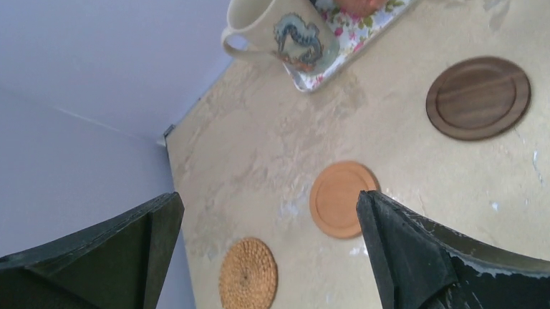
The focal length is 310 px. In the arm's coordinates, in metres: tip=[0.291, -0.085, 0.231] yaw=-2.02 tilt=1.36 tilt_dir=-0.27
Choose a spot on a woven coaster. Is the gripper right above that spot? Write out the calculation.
Woven coaster: pixel (248, 272)
Going straight down, the gripper lands at: (418, 248)
Error right in the picture ~ -0.225 m
Error up in the picture ~ -0.013 m
Picture right, in the arm's axes = (cos(yaw), sin(yaw)) = (cos(-2.02), sin(-2.02)) = (-0.434, -0.901)
Picture up, in the arm's axes = (-sin(yaw), cos(yaw)) = (0.901, -0.434)
Move = error right * picture right + error up * picture up = -0.225 * (-0.434, -0.901) + (-0.013) * (0.901, -0.434) = (0.086, 0.208) m
Target = tip + move = (0.291, -0.085) + (0.086, 0.208) = (0.377, 0.123) m
Length of the move = sqrt(0.086**2 + 0.208**2) = 0.225 m
Lined up (within 0.02 m)? 0.225 >= 0.02, so no
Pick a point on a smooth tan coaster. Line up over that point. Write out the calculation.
Smooth tan coaster: pixel (344, 178)
Going straight down, the gripper lands at: (418, 248)
Error right in the picture ~ -0.067 m
Error up in the picture ~ 0.084 m
Picture right, in the arm's axes = (cos(yaw), sin(yaw)) = (cos(-2.02), sin(-2.02)) = (-0.434, -0.901)
Picture up, in the arm's axes = (-sin(yaw), cos(yaw)) = (0.901, -0.434)
Move = error right * picture right + error up * picture up = -0.067 * (-0.434, -0.901) + 0.084 * (0.901, -0.434) = (0.105, 0.024) m
Target = tip + move = (0.291, -0.085) + (0.105, 0.024) = (0.396, -0.061) m
Length of the move = sqrt(0.105**2 + 0.024**2) = 0.108 m
Lined up already (within 0.02 m)? 0.108 >= 0.02, so no
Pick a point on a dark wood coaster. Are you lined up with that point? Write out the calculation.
Dark wood coaster: pixel (480, 92)
Going straight down, the gripper lands at: (418, 248)
Error right in the picture ~ 0.089 m
Error up in the picture ~ 0.137 m
Picture right, in the arm's axes = (cos(yaw), sin(yaw)) = (cos(-2.02), sin(-2.02)) = (-0.434, -0.901)
Picture up, in the arm's axes = (-sin(yaw), cos(yaw)) = (0.901, -0.434)
Move = error right * picture right + error up * picture up = 0.089 * (-0.434, -0.901) + 0.137 * (0.901, -0.434) = (0.085, -0.140) m
Target = tip + move = (0.291, -0.085) + (0.085, -0.140) = (0.376, -0.225) m
Length of the move = sqrt(0.085**2 + (-0.140)**2) = 0.164 m
Lined up (within 0.02 m)? 0.164 >= 0.02, so no
